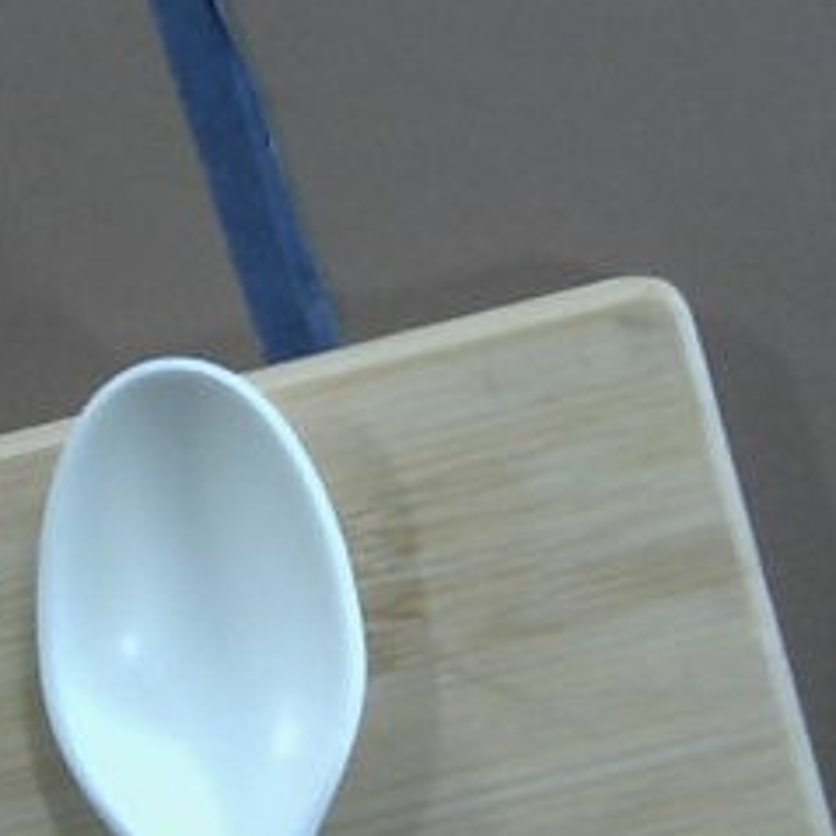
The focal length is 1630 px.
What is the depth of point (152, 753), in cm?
16.8
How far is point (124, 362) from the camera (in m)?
0.20
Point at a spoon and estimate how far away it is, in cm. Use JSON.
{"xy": [201, 652], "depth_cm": 16.9}
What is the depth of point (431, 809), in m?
0.18
